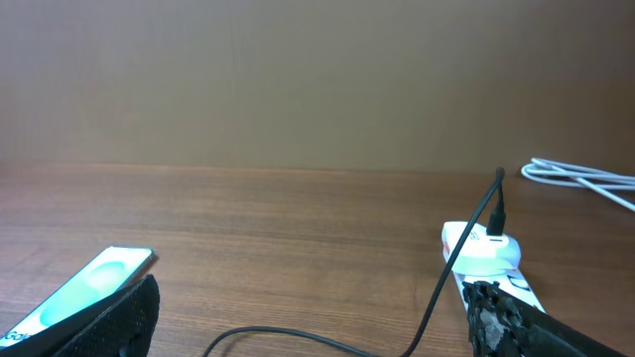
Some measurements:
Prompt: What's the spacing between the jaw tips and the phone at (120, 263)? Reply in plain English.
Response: It measures 38.2 cm.

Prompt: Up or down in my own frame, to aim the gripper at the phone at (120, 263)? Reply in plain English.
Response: It's down.

